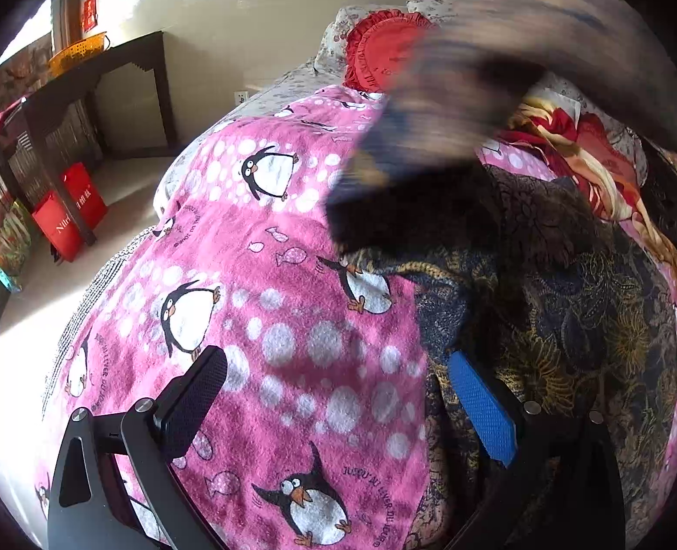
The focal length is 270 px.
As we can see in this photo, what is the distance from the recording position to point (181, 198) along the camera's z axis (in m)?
0.229

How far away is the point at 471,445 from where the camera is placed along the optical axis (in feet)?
0.350

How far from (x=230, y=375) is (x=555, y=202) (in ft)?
0.904

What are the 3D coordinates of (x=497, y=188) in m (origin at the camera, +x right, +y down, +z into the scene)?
(0.116, -0.064, 0.163)

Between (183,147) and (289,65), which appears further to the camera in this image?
(183,147)

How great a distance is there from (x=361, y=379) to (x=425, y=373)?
39 millimetres

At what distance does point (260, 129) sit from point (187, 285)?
164mm

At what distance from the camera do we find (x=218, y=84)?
0.993 metres

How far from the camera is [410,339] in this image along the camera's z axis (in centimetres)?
15.2

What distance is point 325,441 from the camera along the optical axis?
0.385ft

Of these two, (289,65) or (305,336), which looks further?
(289,65)

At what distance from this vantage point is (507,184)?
0.164m

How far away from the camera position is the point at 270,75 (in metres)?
0.955

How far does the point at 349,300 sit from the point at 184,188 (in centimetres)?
20.5

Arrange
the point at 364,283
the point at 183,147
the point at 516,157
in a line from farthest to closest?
the point at 183,147 > the point at 516,157 > the point at 364,283

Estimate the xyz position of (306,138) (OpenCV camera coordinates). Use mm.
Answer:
(-29, -124, 219)

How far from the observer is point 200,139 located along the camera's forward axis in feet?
1.241
